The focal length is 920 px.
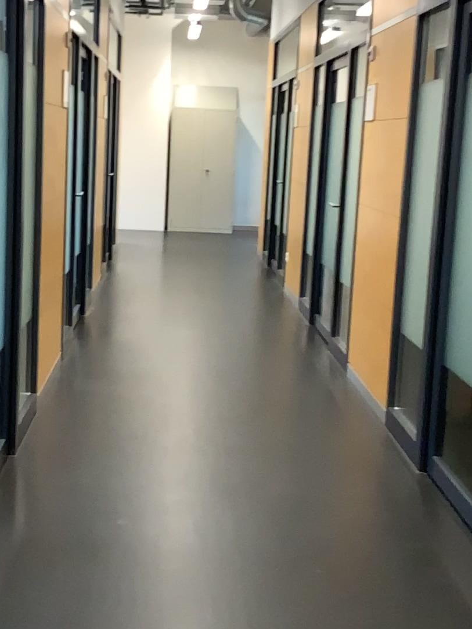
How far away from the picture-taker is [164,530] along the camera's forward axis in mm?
3398

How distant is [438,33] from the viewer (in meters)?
4.09

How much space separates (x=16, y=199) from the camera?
12.9ft

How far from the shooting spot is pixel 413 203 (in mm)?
4475

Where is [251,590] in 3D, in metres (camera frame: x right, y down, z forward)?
(0.05, 0.87, 3.00)

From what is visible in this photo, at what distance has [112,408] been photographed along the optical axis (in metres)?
4.76

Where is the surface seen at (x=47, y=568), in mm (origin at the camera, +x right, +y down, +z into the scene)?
(-618, 831, 3048)

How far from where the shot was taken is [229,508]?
3638mm

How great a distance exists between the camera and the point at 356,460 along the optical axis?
427 cm

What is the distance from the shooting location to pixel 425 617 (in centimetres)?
292

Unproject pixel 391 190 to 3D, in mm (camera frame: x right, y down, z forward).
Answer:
(794, -637, 4764)

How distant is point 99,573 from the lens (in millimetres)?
3040
